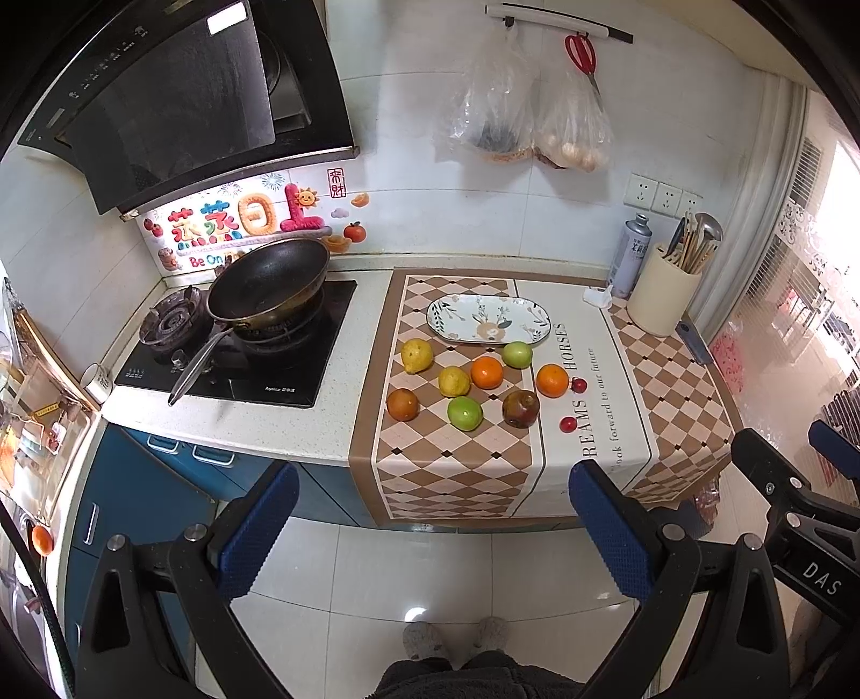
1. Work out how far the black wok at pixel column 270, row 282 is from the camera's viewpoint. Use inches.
29.1 inches.
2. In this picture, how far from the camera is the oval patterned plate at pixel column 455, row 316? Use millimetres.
739 millimetres.
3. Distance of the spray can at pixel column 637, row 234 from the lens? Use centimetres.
66.1 centimetres.
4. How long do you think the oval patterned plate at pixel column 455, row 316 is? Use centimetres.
27.6 centimetres.
